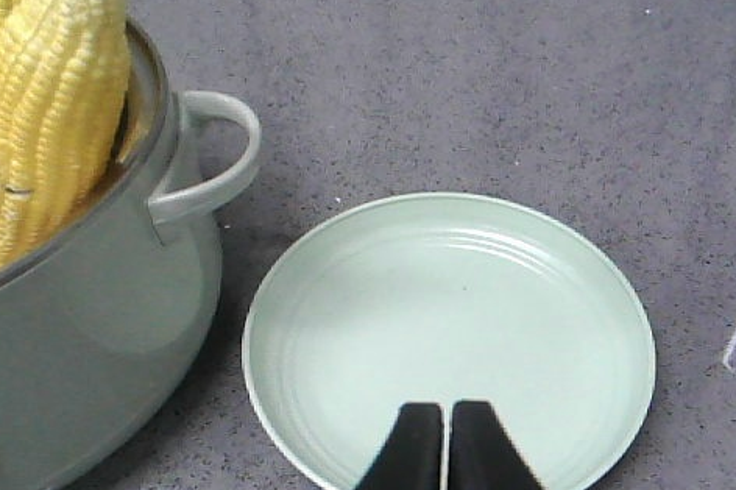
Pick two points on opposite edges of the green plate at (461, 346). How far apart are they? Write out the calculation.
Actual span ≈ 19.4 cm
Opposite edges: (243, 342), (653, 351)
Span in pixels = √((653 - 243)² + (351 - 342)²) = 410 px
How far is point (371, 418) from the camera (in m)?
0.360
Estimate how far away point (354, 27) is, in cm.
61.2
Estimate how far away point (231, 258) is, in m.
0.435
